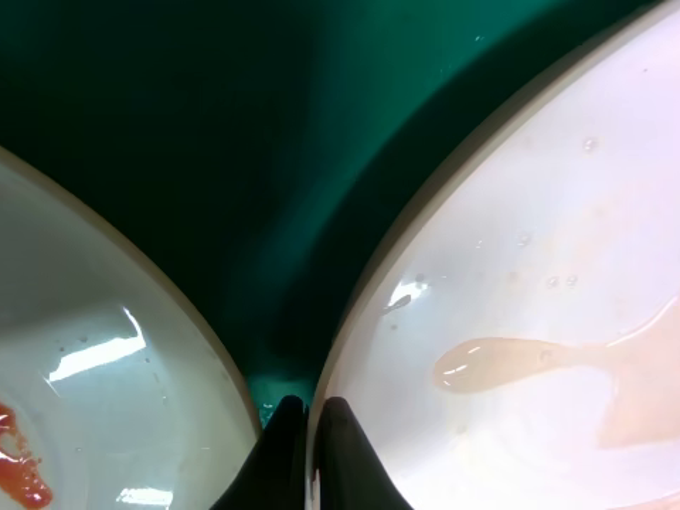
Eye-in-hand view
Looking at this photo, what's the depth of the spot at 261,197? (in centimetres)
8.6cm
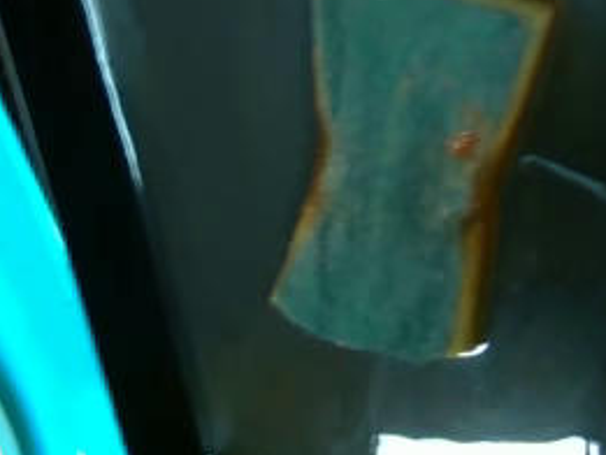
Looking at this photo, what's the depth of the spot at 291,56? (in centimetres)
21.5cm
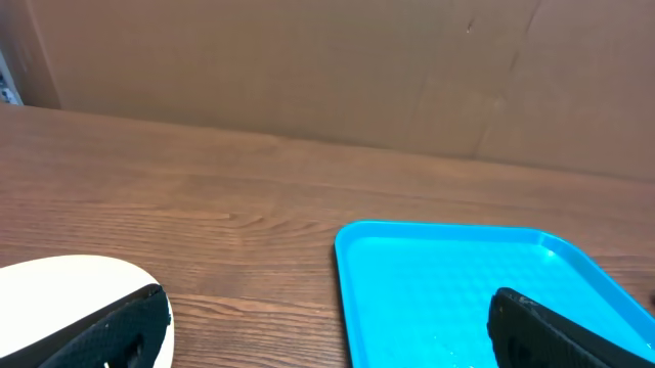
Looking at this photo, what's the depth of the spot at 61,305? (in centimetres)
24.1cm
